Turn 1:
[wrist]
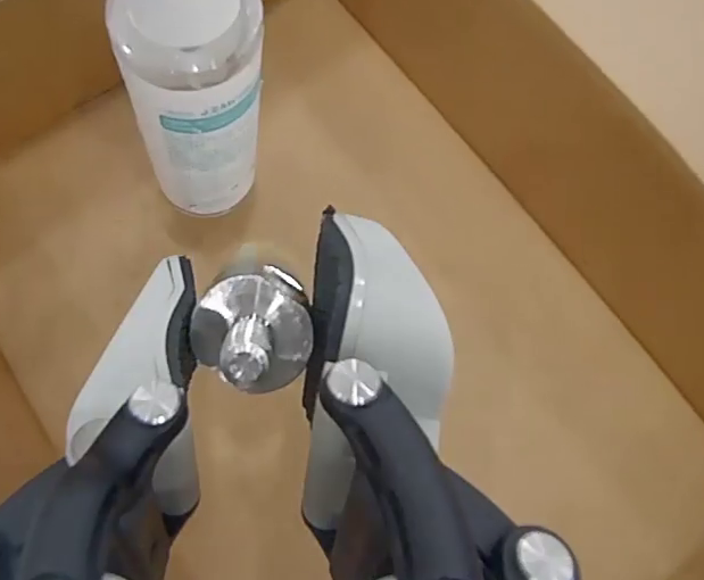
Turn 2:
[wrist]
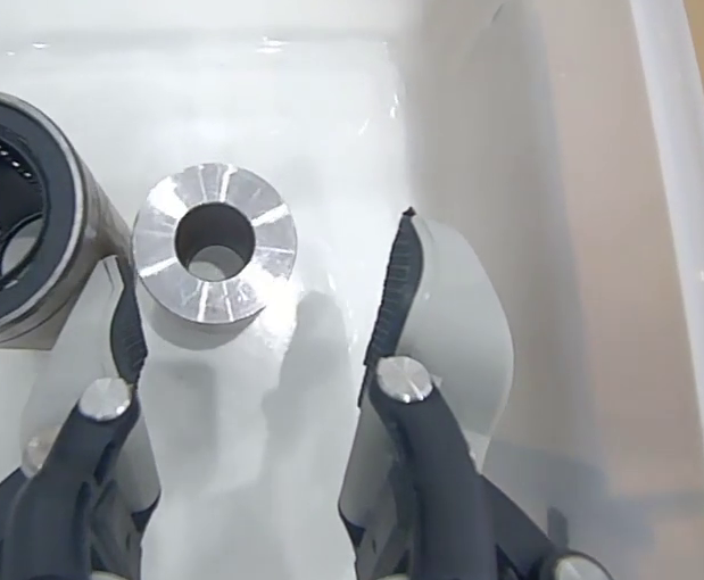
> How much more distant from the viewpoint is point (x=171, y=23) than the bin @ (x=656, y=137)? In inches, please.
Relative to the bin @ (x=656, y=137), point (x=171, y=23) is further back by 2.9 inches.
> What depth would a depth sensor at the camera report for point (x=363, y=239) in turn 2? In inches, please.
The distance between the camera and point (x=363, y=239) in turn 2 comes out to 7.2 inches.
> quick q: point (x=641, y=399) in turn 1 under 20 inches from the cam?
Yes
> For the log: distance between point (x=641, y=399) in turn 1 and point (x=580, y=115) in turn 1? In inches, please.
Point (x=641, y=399) in turn 1 and point (x=580, y=115) in turn 1 are 4.4 inches apart.
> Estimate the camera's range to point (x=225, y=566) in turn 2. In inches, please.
From the lens, point (x=225, y=566) in turn 2 is about 6.3 inches away.
